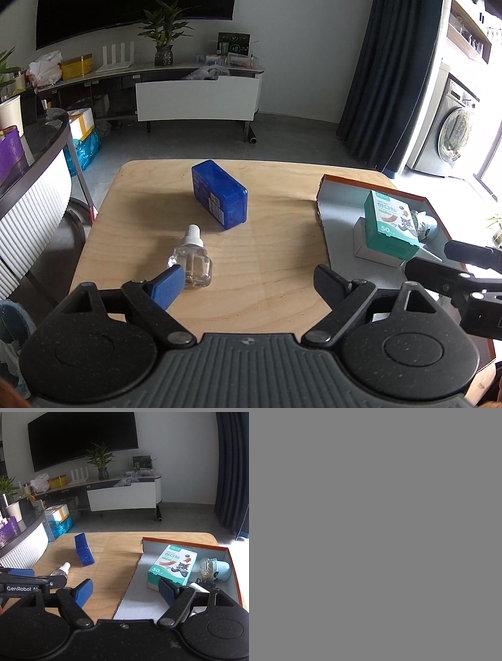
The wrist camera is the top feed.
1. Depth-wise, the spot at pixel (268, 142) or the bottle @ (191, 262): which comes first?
The bottle @ (191, 262).
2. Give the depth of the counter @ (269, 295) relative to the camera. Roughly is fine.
Around 25 cm.
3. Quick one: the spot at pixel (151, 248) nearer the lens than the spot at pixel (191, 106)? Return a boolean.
True
